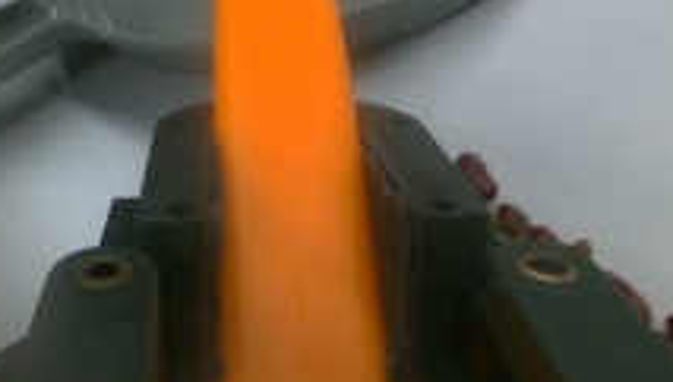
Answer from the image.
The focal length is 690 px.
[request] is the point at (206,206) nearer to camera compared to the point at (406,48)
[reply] Yes
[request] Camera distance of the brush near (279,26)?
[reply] 9.2 centimeters
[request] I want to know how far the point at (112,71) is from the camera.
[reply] 24.7 centimeters
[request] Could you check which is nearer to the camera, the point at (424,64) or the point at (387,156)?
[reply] The point at (387,156)
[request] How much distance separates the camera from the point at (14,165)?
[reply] 22.2 centimeters
